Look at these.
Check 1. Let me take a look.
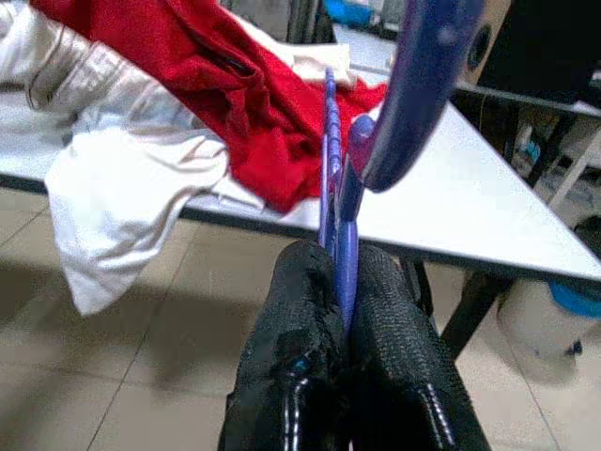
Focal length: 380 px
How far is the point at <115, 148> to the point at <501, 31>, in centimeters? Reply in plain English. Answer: Straight-line distance, the point at <115, 148> to the point at <501, 31>: 86 cm.
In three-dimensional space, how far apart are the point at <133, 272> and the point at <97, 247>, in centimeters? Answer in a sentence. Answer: The distance separating the point at <133, 272> and the point at <97, 247> is roughly 4 cm.
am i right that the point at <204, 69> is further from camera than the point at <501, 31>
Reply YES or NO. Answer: NO.
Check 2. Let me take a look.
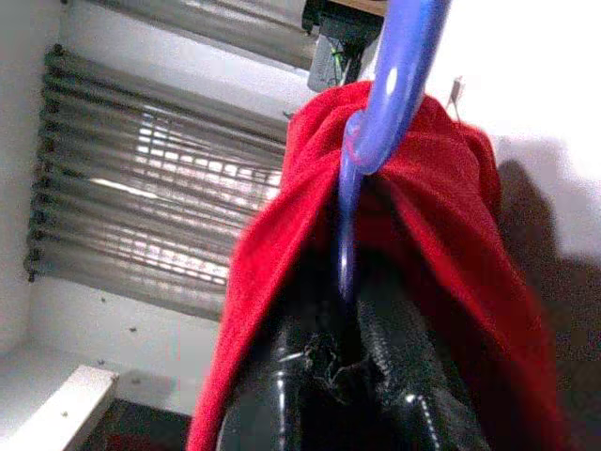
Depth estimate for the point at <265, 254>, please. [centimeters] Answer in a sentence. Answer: The distance from the camera to the point at <265, 254> is 8 cm.
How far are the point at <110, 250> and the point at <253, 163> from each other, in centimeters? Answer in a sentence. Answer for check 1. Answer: The estimated distance from the point at <253, 163> to the point at <110, 250> is 14 cm.
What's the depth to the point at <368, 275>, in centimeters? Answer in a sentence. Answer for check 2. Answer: The point at <368, 275> lies at roughly 8 cm from the camera.
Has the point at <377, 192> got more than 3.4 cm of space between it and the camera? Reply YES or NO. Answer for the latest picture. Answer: YES.
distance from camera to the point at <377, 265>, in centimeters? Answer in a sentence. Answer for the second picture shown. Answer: The point at <377, 265> is at a depth of 8 cm.
